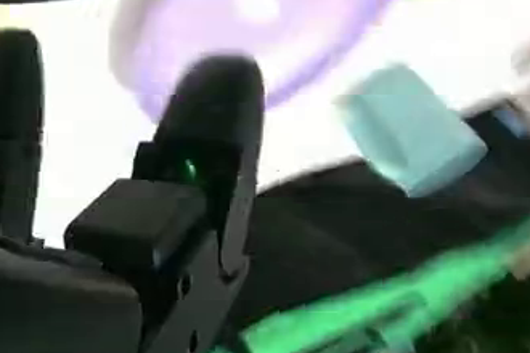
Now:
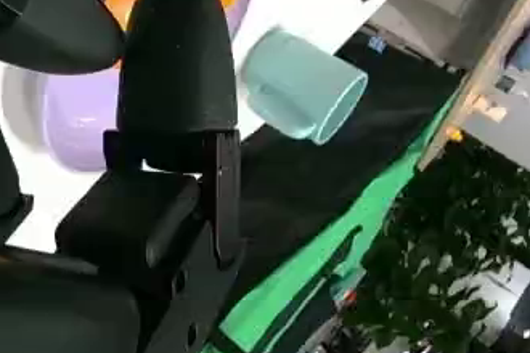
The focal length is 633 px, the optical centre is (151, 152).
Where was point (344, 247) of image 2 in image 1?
[398, 313]
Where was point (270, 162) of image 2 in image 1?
[353, 198]
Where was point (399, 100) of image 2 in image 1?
[509, 185]
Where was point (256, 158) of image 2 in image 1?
[341, 189]
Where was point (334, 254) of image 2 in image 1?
[385, 315]
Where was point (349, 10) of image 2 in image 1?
[487, 71]
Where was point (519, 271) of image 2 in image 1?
out of view
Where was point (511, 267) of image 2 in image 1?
out of view
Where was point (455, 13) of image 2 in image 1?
out of view
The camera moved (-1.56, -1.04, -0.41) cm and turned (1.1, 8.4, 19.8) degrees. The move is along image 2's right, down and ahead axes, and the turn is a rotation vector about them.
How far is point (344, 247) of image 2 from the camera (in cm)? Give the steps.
In image 1: (398, 313)
Lens distortion: small
Without the rotation = (398, 313) rotated by (-1.1, -8.4, -19.8) degrees = (338, 244)
Shift in x = 338 − 344 = -6 px, too small to triangulate
Depth by eye ≈ 115.2 cm
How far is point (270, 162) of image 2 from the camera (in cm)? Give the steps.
In image 1: (353, 198)
Lens distortion: small
Without the rotation = (353, 198) rotated by (-1.1, -8.4, -19.8) degrees = (262, 155)
Shift in x = 262 − 270 = -8 px, too small to triangulate
Depth by eye ≈ 98.4 cm
